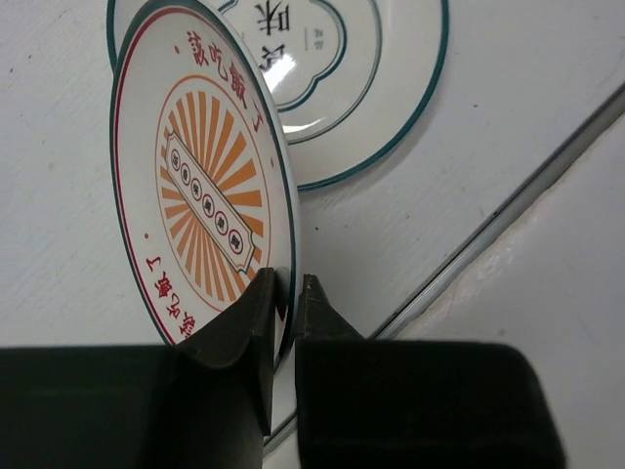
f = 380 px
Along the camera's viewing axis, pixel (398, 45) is 236 mm out.
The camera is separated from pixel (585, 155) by 232 mm.
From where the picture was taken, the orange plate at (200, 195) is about 177 mm away.
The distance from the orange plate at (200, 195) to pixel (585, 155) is 229 mm.
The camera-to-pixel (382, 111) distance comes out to 237 mm.
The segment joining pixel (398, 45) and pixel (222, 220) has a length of 160 mm.
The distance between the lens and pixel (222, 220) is 170 mm.
